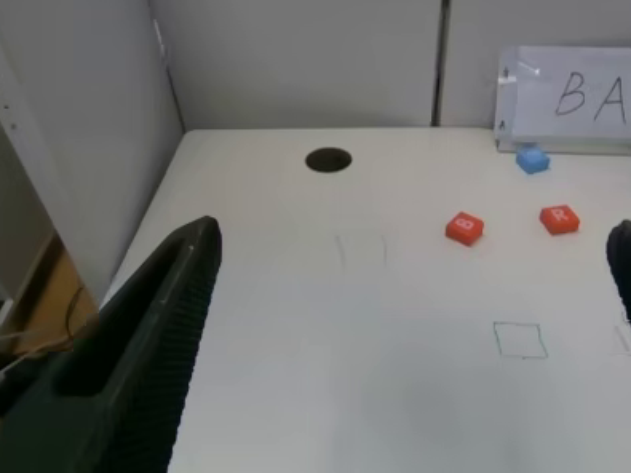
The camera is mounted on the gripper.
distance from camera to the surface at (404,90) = 68.5 centimeters
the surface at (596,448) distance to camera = 34.9 centimeters
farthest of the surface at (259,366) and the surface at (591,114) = The surface at (591,114)
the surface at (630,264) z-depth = 10.7 centimeters
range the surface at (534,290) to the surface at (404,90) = 33.8 centimeters
